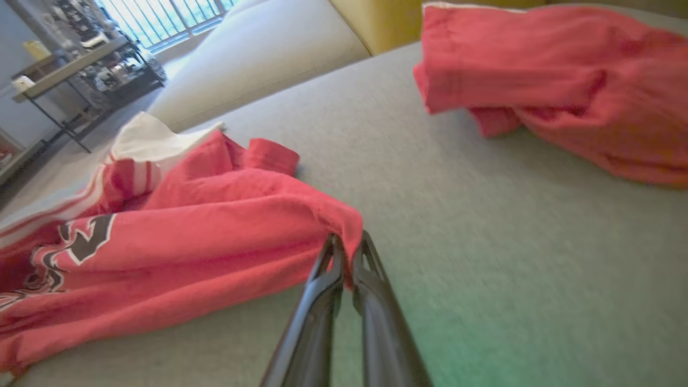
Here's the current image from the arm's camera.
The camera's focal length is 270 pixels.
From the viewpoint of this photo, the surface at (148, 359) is 6 in away.
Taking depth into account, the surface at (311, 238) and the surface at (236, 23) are 50 in apart.
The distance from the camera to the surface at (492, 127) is 6 in.
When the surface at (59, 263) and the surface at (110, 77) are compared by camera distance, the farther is the surface at (110, 77).
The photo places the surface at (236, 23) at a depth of 41 in.
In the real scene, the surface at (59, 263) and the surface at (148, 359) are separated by 3 in, point to point.
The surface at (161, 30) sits 122 in from the camera.
